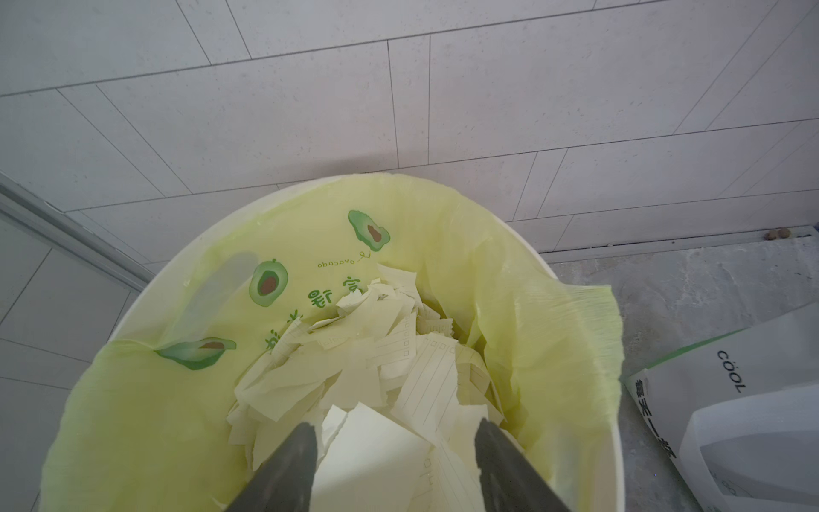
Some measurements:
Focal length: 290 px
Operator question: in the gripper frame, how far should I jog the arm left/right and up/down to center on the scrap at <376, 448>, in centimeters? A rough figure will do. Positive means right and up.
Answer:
-1, -9
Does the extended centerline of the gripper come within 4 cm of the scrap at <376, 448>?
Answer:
no
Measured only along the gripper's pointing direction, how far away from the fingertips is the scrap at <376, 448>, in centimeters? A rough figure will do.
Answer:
5
